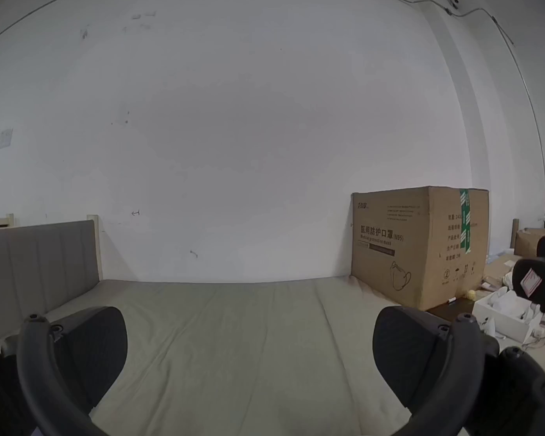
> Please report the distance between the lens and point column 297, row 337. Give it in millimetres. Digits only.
655
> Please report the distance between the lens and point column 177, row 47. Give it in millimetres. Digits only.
1048
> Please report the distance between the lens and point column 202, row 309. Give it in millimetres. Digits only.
828
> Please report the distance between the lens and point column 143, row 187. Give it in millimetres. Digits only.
1074
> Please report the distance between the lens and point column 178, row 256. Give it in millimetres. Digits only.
1130
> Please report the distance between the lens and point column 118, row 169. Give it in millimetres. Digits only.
1036
